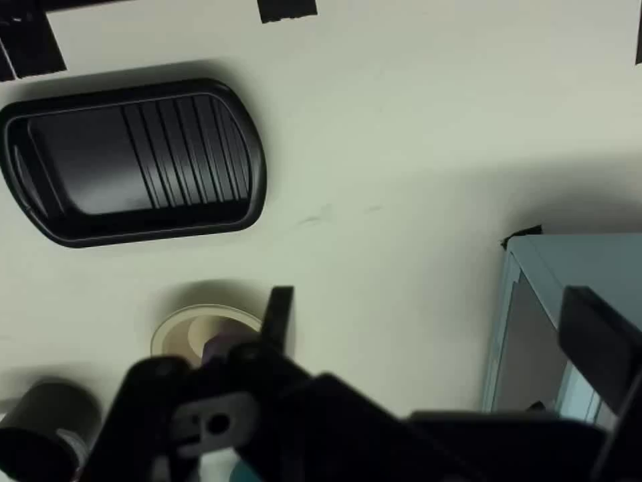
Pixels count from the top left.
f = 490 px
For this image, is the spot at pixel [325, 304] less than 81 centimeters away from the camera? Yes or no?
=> yes
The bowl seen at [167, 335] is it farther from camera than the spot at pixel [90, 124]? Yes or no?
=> yes
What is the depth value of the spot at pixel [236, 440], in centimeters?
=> I'd estimate 11.7 centimeters.
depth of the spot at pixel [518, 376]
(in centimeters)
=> Roughly 52.2 centimeters from the viewpoint.
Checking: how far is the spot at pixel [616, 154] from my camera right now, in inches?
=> Depth: 19.0 inches.
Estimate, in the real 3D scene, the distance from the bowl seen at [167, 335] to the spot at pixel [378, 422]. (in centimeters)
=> roughly 51.3 centimeters
